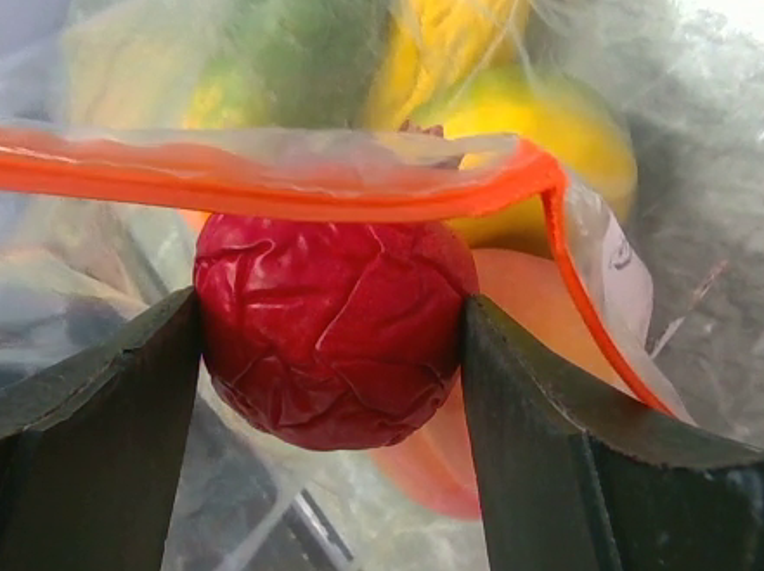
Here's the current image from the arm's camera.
Operator: The yellow-green fruit at column 556, row 111 sideways from the fingers: how far, in m?
Robot: About 0.061 m to the right, I think.
Operator: Robot, how far forward along the gripper's pointing direction is the yellow-green fruit at column 556, row 111 from your fingertips, in m?
Robot: 0.064 m.
